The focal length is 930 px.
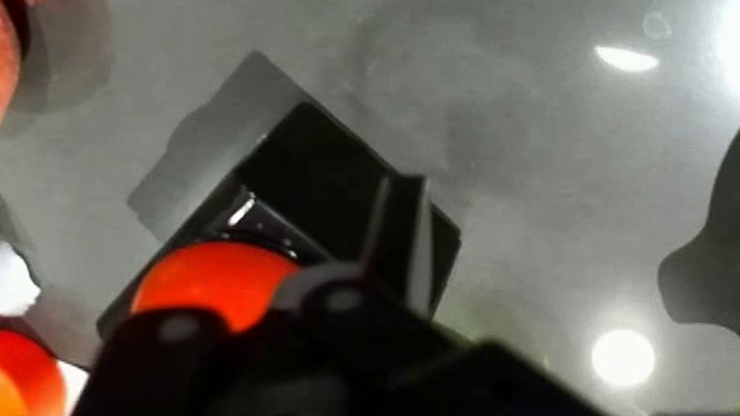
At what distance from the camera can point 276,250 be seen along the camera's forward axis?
0.353 m

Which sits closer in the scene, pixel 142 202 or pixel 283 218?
pixel 283 218

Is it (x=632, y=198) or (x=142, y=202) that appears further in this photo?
(x=142, y=202)

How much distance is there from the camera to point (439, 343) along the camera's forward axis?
10.8 cm

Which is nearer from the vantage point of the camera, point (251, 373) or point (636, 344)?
point (251, 373)

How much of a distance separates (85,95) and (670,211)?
26.8 centimetres

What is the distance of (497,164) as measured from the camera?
399 mm

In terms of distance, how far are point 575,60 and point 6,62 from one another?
0.241 meters

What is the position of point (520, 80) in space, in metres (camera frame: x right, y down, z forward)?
(0.062, -0.053, 0.378)

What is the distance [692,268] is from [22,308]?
33.9 cm

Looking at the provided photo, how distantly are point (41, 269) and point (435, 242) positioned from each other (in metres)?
0.210

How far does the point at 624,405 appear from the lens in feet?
1.436

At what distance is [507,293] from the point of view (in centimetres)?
42.7

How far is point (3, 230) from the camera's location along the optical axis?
1.633 ft

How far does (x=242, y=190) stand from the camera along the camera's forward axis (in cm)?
35.3

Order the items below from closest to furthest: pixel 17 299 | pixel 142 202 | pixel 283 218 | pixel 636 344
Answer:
pixel 283 218
pixel 636 344
pixel 142 202
pixel 17 299

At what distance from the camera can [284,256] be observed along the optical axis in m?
0.351

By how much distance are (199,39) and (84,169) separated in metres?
0.095

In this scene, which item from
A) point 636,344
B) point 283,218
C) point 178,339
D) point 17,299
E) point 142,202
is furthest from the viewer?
point 17,299

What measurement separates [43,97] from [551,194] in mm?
238

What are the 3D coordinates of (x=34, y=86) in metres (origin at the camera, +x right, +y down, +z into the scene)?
(-0.151, -0.057, 0.452)

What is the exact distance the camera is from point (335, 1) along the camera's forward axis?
0.387 m

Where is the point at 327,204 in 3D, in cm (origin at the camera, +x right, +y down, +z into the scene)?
(-1.6, -0.2, 37.0)
